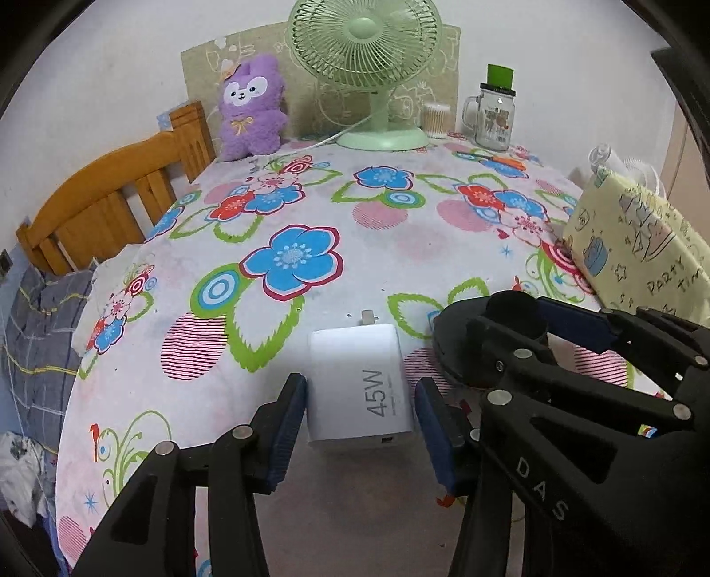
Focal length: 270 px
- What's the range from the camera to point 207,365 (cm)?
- 15 cm
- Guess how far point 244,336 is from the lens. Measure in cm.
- 17 cm
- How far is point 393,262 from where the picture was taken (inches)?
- 8 in
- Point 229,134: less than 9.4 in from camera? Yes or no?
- no
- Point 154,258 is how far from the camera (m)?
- 0.24 m
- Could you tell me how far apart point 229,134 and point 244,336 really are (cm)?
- 44 cm
